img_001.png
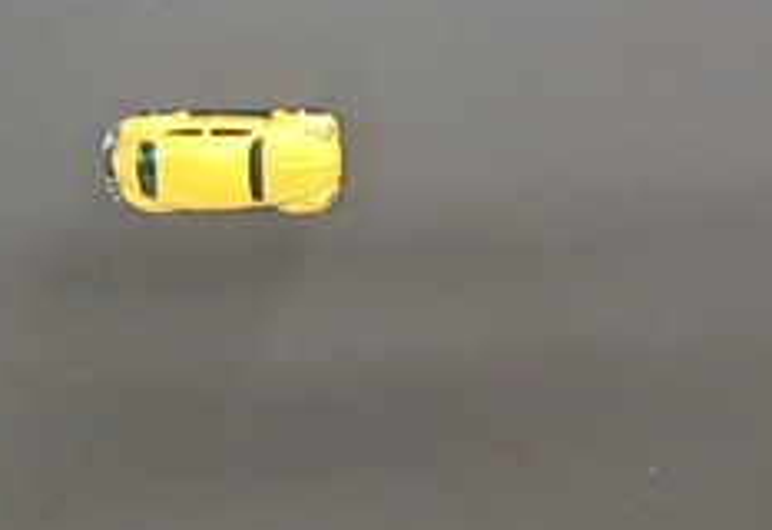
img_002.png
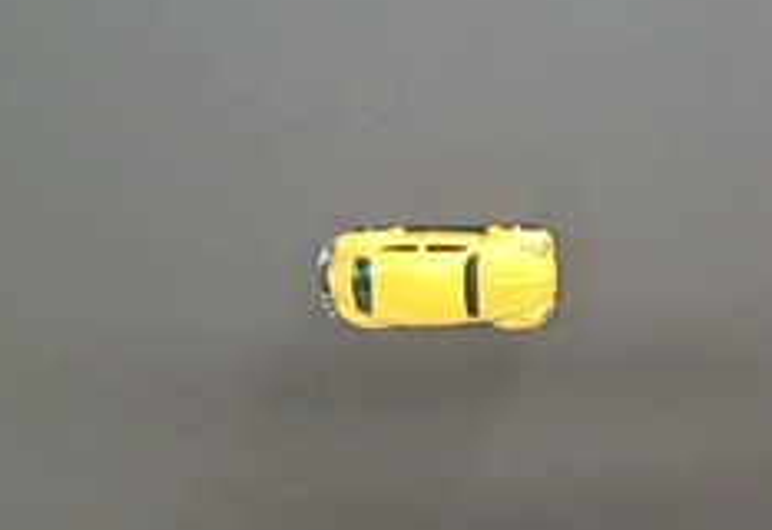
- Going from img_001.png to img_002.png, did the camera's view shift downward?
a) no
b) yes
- a
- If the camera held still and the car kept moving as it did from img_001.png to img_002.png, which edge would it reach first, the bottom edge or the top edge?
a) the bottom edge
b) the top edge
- a
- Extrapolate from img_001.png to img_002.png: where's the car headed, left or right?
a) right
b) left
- a
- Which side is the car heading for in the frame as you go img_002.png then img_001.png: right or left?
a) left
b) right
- a
